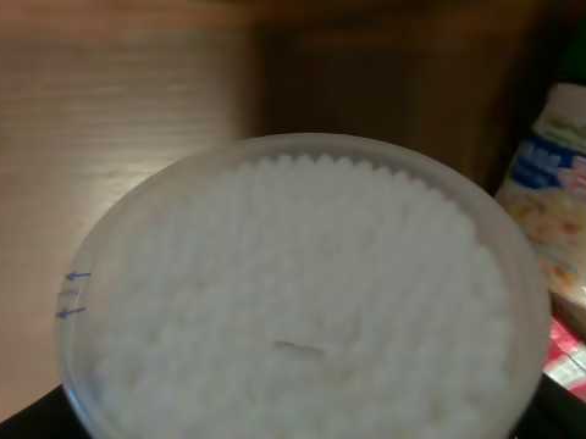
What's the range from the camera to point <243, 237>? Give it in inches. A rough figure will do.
3
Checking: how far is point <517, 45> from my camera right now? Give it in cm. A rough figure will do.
14
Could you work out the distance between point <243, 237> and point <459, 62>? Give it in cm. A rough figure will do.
11
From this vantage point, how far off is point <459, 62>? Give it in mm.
140
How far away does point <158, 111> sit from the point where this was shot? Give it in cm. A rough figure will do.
14
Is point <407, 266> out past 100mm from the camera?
no
